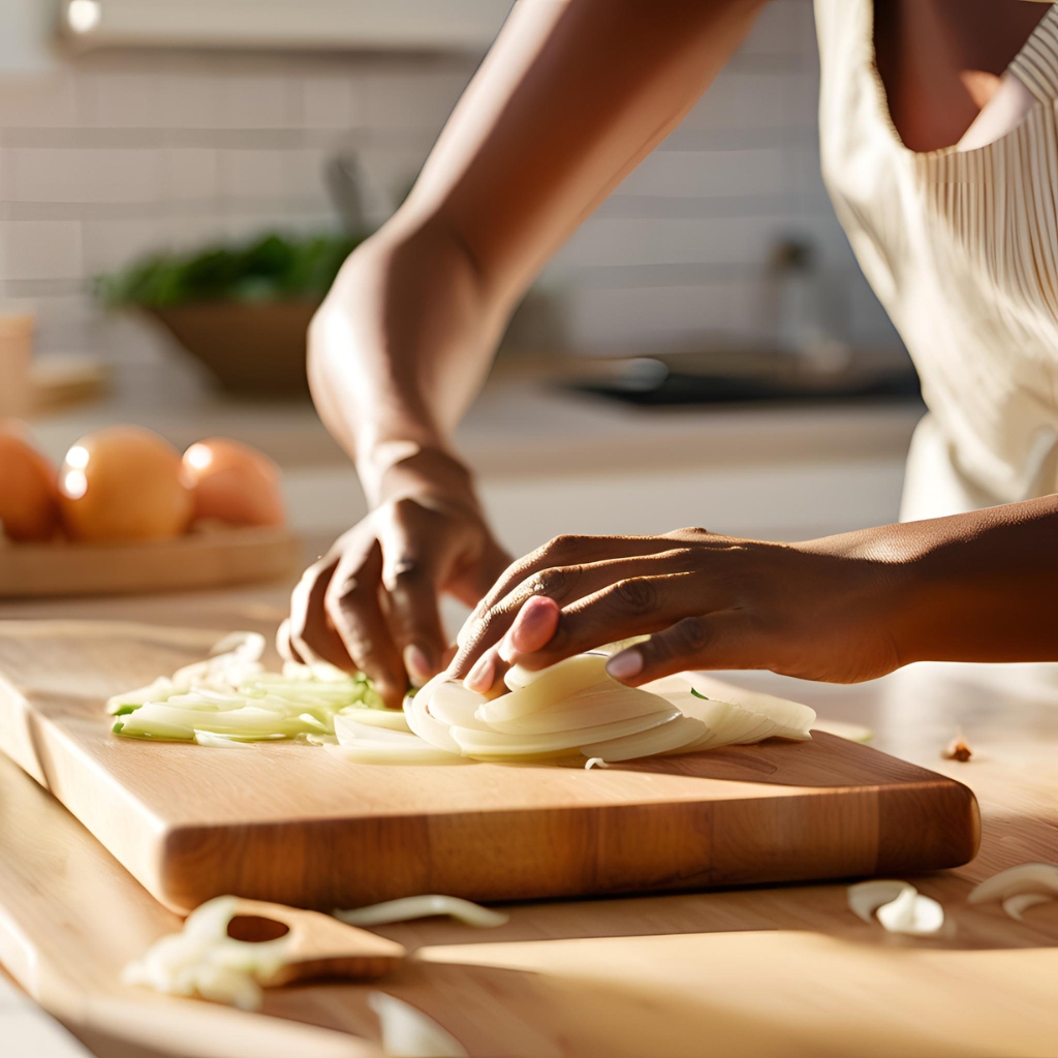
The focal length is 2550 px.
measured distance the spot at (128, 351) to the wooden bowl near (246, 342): 0.5 m.
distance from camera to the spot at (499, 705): 1.3 m.
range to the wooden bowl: 3.2 m.
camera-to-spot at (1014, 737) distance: 1.5 m.
